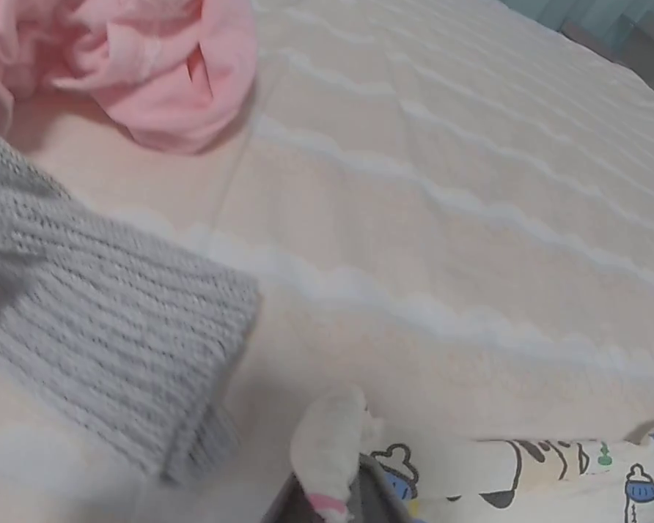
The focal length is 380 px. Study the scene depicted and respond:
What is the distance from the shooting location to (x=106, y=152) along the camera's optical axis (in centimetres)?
13.7

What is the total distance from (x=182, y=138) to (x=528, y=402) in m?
0.172

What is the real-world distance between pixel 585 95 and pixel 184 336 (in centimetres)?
66.1

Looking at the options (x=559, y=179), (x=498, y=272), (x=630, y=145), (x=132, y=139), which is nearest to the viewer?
(x=132, y=139)

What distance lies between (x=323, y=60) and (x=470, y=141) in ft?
0.370

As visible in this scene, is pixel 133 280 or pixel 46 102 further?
pixel 46 102

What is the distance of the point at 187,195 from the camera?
0.138 meters

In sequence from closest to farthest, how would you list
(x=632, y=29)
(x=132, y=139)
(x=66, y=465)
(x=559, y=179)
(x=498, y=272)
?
(x=66, y=465) < (x=132, y=139) < (x=498, y=272) < (x=559, y=179) < (x=632, y=29)

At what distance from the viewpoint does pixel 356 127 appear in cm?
20.0

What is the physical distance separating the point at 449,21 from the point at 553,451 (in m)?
0.512

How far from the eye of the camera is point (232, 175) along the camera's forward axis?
0.151 metres

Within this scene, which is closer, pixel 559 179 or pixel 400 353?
pixel 400 353

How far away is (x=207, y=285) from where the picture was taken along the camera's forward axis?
0.317 feet

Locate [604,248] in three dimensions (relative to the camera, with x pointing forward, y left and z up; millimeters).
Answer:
(223, -190, 9)

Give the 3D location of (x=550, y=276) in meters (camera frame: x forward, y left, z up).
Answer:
(0.183, -0.119, -0.008)

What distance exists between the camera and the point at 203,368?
3.52 inches

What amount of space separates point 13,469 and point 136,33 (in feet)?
0.504

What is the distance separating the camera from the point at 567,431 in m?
0.127

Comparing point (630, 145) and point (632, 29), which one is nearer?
point (630, 145)

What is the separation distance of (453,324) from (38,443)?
0.142 metres

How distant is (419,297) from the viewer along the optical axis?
14.6 cm

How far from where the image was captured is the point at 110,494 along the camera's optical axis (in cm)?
7.9

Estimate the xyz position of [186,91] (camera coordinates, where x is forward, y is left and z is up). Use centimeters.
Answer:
(14.5, 5.9, 7.1)
